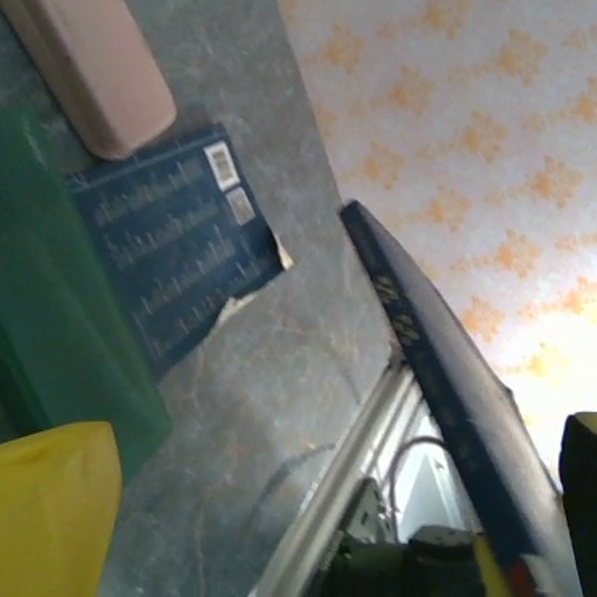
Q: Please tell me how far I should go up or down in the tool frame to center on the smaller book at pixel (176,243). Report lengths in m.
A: 0.130 m down
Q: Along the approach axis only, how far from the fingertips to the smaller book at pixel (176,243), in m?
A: 0.299 m
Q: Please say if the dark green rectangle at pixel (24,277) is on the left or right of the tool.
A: left
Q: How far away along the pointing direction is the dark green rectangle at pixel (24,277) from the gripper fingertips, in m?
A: 0.181 m
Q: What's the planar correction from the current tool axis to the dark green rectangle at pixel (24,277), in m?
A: 0.150 m to the left and 0.084 m down
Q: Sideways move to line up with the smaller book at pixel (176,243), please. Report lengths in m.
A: 0.112 m to the left
